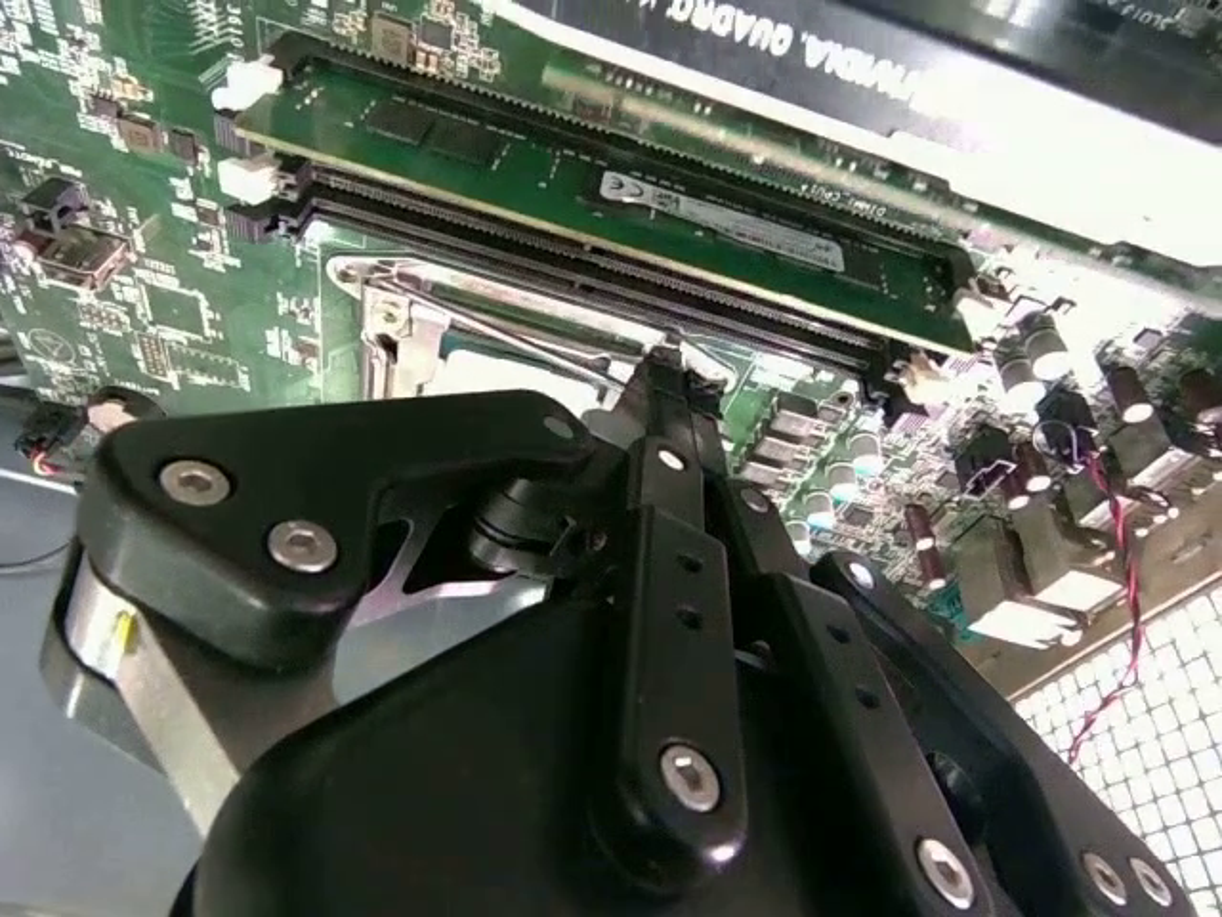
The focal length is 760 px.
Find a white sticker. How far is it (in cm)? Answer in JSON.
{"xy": [621, 190], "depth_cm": 13.7}
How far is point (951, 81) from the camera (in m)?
0.070
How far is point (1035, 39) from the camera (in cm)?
7.4
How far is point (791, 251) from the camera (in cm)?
13.9
